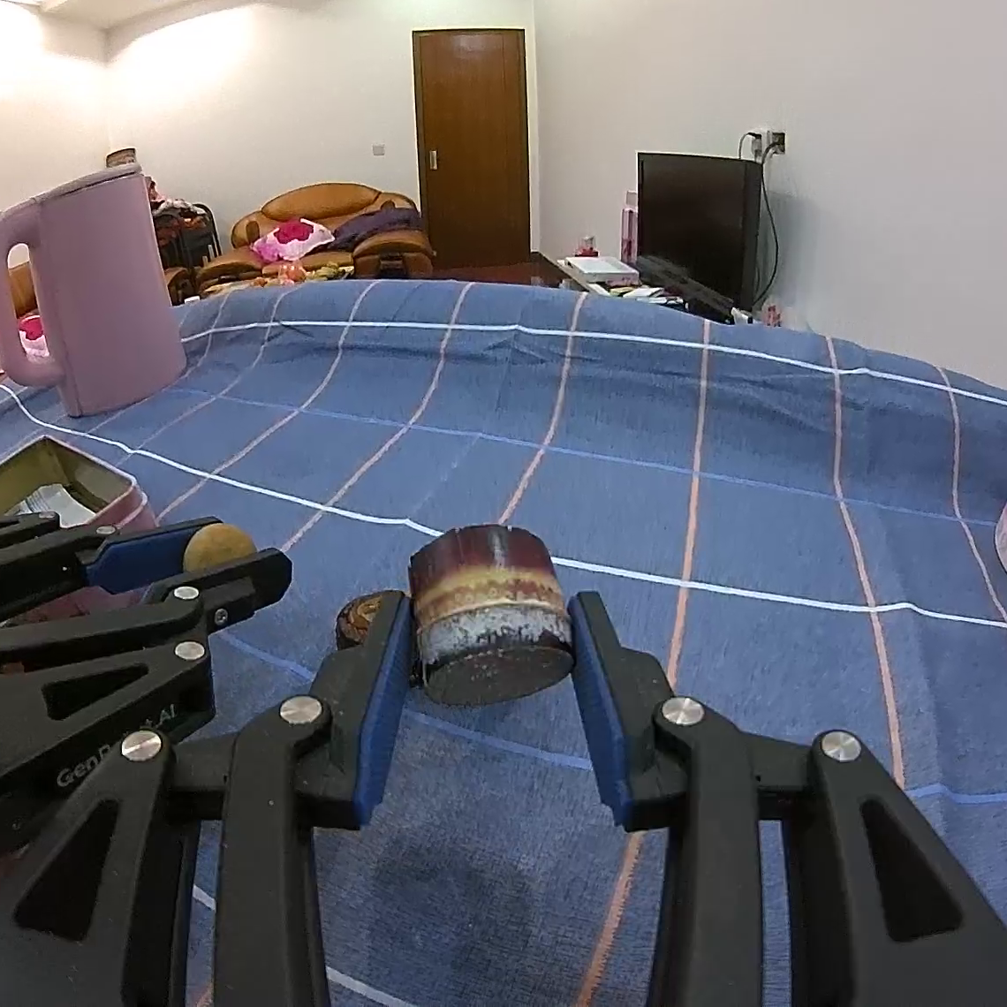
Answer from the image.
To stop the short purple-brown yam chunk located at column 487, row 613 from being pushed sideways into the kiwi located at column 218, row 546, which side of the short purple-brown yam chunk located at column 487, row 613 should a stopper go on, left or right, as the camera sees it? Left.
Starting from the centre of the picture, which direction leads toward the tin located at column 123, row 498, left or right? Left.
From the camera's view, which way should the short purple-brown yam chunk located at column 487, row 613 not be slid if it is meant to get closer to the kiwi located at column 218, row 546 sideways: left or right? Right.
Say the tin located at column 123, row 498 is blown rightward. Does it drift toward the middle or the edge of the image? The middle.
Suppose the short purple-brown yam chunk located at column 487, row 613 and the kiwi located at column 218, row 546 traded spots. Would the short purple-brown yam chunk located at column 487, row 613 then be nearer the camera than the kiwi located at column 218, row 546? No.
